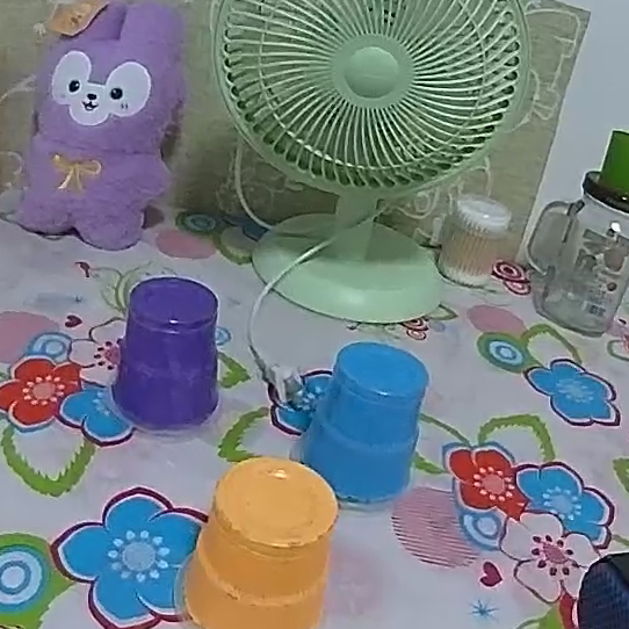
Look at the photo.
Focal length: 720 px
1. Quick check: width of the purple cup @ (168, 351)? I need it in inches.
2.3 in
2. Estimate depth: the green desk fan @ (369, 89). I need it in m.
0.444 m
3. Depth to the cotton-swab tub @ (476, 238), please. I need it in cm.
65.5 cm
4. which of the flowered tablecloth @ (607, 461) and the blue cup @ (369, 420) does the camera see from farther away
The flowered tablecloth
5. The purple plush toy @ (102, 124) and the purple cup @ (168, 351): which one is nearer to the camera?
The purple cup
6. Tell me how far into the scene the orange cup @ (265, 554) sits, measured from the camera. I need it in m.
0.282 m
